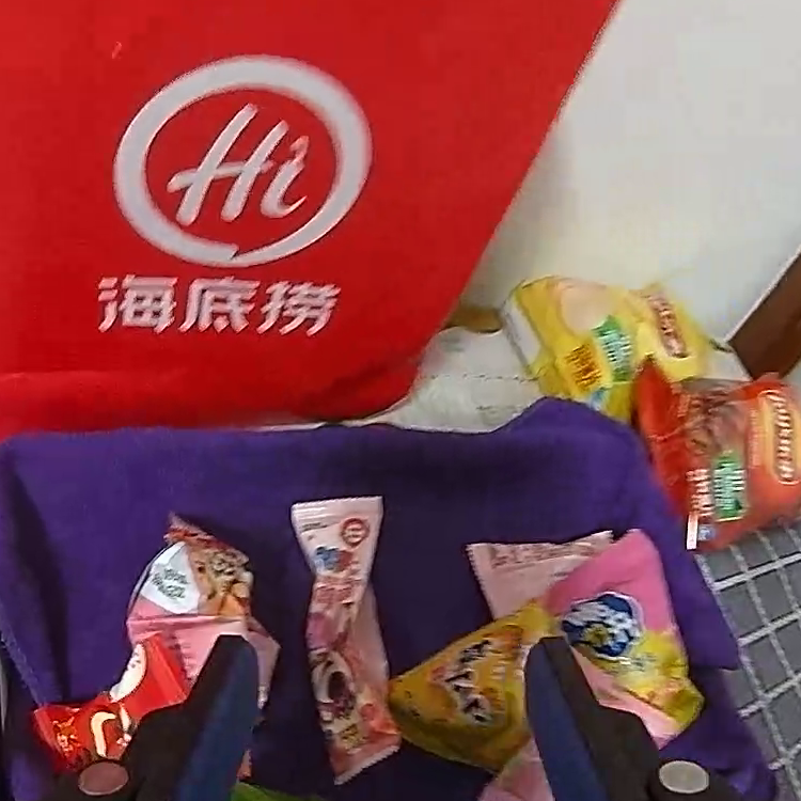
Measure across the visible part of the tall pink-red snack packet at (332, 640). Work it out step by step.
Actual size ≈ 3.0 cm
Endpoints: (307, 643), (380, 637)
Size in pixels = sqrt((380 - 307)^2 + (643 - 637)^2) = 73 px
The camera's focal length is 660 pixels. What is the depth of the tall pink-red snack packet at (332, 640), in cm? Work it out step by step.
Distance = focal length * actual size / size in pixels = 660 * 3.0 / 73 = 27.1 cm
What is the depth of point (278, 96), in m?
0.17
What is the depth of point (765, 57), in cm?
32.8
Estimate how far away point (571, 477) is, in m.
0.35
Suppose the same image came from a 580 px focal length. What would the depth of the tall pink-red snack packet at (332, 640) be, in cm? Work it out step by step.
Distance = focal length * actual size / size in pixels = 580 * 3.0 / 73 = 23.8 cm
